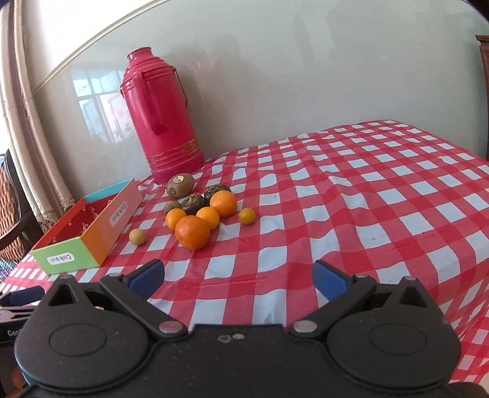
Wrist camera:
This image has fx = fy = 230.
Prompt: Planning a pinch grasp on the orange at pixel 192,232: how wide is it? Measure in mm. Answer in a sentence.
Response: Width-wise, the orange at pixel 192,232 comes in at 42 mm.

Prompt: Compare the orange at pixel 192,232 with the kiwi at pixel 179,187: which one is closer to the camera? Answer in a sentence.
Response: Between the orange at pixel 192,232 and the kiwi at pixel 179,187, the one that comes first in depth is the orange.

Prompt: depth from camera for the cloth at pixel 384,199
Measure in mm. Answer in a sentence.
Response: The photo places the cloth at pixel 384,199 at a depth of 239 mm.

